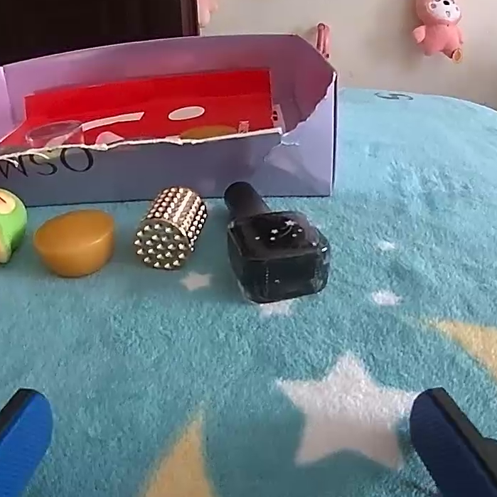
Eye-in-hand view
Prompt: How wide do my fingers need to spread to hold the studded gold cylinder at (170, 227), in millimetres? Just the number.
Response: 23

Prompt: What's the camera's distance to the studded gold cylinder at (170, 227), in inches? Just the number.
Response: 6.6

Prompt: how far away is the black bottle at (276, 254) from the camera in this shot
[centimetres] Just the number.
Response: 15.0

